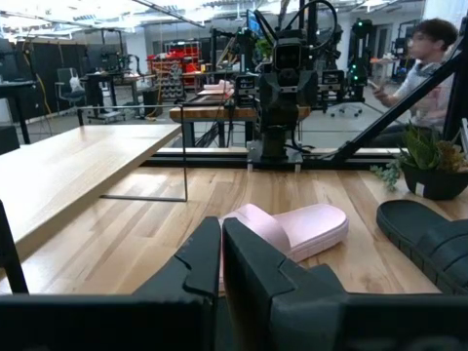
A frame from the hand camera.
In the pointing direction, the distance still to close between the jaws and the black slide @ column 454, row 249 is 18.8 centimetres.
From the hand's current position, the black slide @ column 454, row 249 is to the right.
